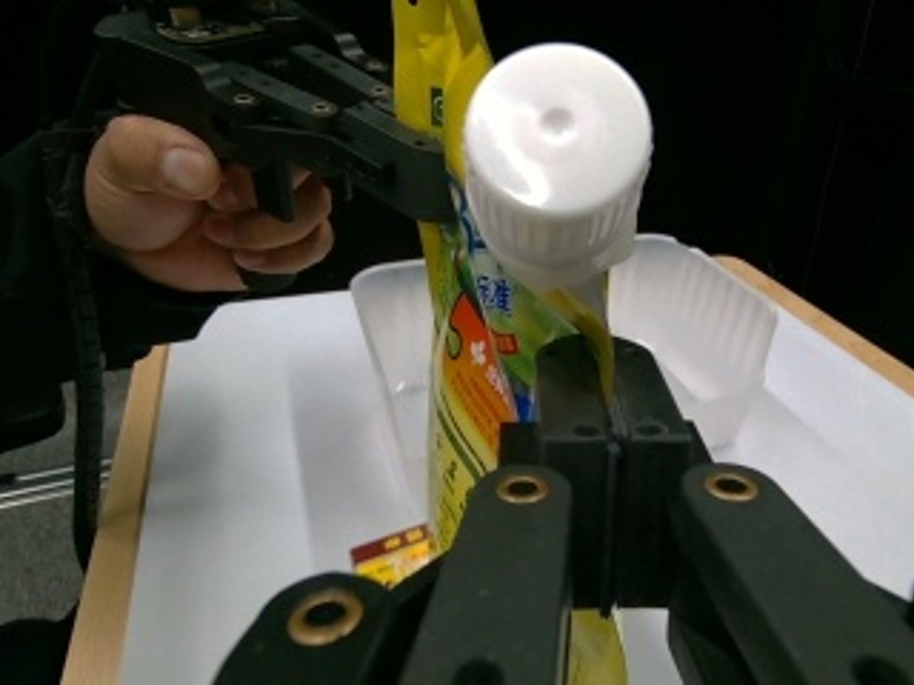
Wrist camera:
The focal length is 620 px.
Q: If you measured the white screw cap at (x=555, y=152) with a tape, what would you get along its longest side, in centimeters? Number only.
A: 3.5
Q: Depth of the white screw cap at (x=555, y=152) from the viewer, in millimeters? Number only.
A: 85
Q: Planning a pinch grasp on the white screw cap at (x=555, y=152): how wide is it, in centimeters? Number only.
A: 2.5
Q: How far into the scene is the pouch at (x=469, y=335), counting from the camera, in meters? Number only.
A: 0.175
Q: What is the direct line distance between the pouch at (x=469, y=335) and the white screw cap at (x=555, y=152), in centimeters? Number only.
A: 9.5
